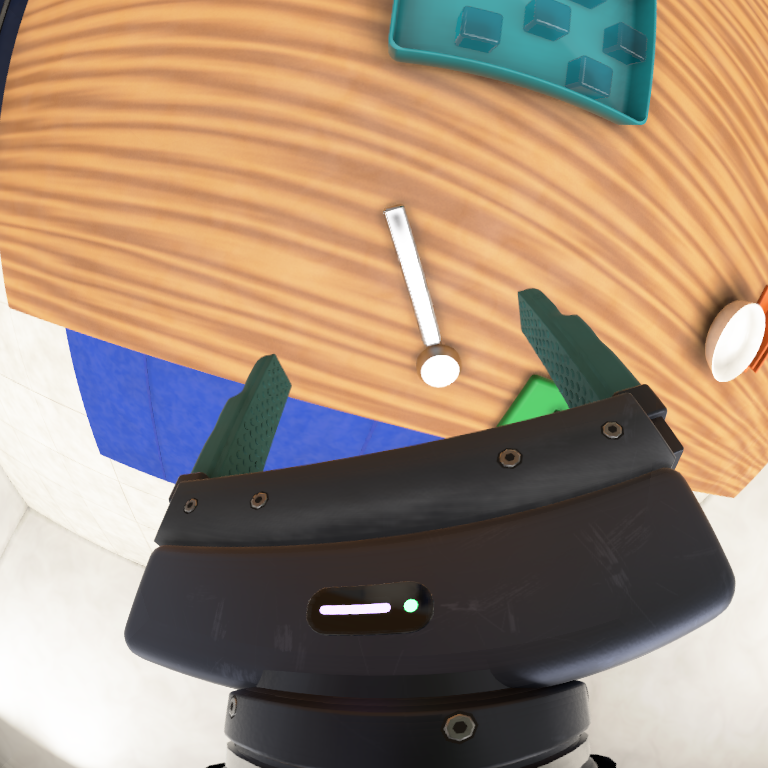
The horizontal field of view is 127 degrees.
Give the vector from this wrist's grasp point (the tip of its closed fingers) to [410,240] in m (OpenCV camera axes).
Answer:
(0.015, -0.093, 0.104)

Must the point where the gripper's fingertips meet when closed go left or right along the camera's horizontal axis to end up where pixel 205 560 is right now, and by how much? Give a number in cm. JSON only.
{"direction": "left", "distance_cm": 4.1}

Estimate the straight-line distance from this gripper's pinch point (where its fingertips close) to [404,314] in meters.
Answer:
0.158

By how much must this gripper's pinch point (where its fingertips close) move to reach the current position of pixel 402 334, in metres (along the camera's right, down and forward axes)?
(0.011, -0.026, 0.164)

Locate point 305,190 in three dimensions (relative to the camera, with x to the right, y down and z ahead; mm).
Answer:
(-61, -151, 238)

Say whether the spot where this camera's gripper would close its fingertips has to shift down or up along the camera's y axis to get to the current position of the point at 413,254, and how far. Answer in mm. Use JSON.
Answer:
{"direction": "up", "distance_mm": 84}

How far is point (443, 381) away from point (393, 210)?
16.4cm

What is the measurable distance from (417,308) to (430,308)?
0.037 feet

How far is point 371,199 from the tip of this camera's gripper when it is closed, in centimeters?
15.5

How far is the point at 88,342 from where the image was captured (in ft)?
3.738

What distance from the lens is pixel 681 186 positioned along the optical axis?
20.6 cm

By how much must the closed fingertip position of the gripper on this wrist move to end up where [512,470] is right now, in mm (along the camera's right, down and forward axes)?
(16, 34, -96)

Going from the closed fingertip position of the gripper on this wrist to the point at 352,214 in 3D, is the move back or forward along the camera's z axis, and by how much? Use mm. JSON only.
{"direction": "forward", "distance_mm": 99}

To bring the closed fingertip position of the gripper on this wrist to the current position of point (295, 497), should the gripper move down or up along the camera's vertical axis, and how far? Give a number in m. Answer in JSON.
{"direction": "down", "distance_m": 0.042}

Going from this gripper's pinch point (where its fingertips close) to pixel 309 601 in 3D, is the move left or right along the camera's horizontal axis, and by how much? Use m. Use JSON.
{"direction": "left", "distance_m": 0.017}

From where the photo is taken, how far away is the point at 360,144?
0.217 metres

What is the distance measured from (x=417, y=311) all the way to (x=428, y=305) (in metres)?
0.011

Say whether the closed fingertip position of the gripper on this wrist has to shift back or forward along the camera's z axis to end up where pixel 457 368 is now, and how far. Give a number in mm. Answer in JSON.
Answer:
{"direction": "forward", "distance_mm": 168}

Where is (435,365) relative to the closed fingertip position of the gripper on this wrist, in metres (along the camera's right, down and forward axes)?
(0.042, 0.002, 0.167)

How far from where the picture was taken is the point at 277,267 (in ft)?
0.906
